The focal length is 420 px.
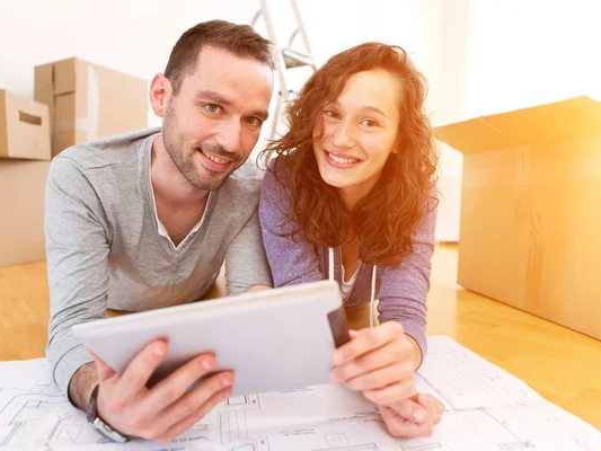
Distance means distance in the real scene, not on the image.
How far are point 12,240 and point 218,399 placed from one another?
1642 millimetres

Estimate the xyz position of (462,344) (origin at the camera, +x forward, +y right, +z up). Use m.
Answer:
(0.93, 0.36, -0.26)

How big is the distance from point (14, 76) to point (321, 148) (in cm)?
169

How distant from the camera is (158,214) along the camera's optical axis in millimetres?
819

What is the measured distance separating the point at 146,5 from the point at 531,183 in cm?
197

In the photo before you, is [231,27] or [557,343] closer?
[231,27]

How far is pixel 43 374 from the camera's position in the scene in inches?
26.4

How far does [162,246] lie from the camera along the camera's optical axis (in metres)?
0.83

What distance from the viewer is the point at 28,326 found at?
1.00 meters

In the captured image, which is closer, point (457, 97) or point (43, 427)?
point (43, 427)

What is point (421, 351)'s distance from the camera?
0.67 m

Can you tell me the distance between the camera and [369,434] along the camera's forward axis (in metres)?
0.51

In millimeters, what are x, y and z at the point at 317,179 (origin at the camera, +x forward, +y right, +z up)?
(865, 34, 93)

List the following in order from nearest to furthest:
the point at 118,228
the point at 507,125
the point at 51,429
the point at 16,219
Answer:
the point at 51,429 < the point at 118,228 < the point at 507,125 < the point at 16,219

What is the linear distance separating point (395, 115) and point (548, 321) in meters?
0.72

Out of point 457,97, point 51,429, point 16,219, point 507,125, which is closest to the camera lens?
point 51,429

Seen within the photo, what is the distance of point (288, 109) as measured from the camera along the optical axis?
903 mm

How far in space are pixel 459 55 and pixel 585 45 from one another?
0.89 m

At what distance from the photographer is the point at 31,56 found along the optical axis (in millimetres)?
1839

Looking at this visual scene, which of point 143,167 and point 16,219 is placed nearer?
point 143,167

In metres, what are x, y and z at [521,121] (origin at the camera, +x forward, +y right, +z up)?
(1.04, 0.54, 0.25)

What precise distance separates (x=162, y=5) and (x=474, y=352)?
2186 millimetres

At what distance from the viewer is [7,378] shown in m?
0.66
